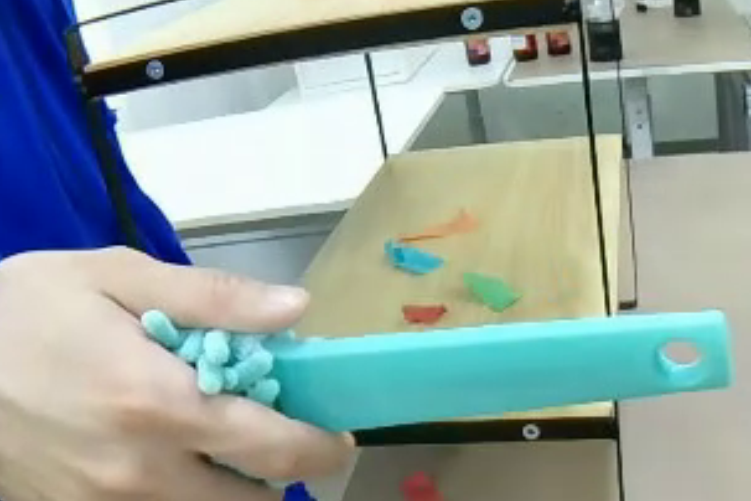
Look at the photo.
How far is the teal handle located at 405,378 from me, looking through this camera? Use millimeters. 255 mm
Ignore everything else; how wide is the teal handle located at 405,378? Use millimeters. 25 mm
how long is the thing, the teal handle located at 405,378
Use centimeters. 12.8 cm
